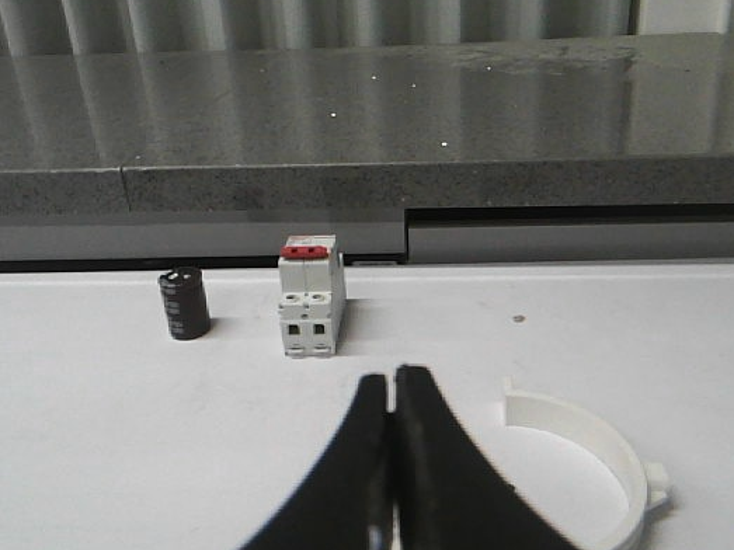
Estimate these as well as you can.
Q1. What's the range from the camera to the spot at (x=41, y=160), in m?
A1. 0.591 m, roughly.

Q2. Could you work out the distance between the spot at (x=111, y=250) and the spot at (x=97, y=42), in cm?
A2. Around 59.4 cm.

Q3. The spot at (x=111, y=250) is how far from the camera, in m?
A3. 0.618 m or so.

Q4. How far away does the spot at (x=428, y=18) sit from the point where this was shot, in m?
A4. About 1.001 m.

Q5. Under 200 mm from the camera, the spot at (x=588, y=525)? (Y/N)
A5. N

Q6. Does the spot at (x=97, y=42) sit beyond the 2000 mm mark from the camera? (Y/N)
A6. N

